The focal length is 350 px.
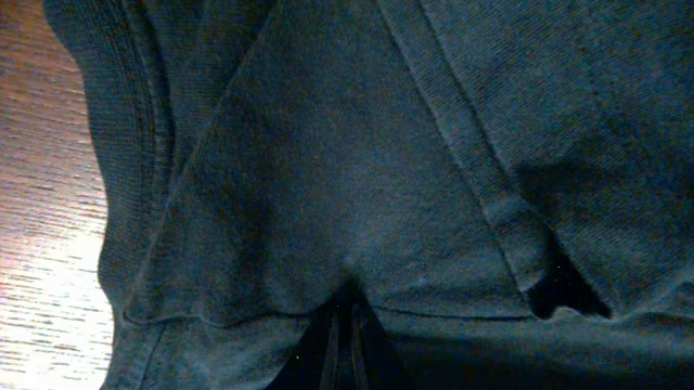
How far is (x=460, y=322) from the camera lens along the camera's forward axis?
0.101 meters

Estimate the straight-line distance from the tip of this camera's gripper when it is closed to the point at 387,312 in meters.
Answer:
0.013

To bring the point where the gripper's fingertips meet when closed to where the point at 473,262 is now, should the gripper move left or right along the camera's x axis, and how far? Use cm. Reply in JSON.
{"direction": "right", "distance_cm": 3.4}

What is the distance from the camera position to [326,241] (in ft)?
0.304

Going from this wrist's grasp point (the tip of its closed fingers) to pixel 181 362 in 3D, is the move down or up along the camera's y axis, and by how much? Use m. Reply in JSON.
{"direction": "down", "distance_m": 0.017}

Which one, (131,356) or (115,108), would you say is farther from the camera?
(131,356)

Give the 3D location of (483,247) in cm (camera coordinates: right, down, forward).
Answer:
(3.6, 1.4, 9.2)

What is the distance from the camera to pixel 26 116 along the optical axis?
82 mm

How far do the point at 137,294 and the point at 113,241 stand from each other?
0.016 metres

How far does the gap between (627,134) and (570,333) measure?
0.191ft

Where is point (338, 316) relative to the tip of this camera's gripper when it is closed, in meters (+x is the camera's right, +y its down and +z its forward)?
(-0.001, 0.000, 0.002)

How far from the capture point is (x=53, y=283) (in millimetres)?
99

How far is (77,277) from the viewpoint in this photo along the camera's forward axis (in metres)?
0.098

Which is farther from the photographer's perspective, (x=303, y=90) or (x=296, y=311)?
(x=296, y=311)

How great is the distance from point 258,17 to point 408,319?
0.281 feet

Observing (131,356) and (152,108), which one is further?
(131,356)

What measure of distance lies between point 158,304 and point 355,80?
0.265 ft

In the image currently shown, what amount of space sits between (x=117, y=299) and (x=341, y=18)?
9.5 centimetres

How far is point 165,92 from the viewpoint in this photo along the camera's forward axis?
3.14 inches

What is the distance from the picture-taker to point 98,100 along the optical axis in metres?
0.079

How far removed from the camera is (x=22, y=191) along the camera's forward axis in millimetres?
89

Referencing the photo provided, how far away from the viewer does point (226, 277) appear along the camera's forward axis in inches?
3.75

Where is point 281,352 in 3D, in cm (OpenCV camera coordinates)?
(-2.0, 4.6, 10.4)

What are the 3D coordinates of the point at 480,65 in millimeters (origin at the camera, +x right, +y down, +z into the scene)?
(30, -29, 78)

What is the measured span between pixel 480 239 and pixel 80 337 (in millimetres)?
121
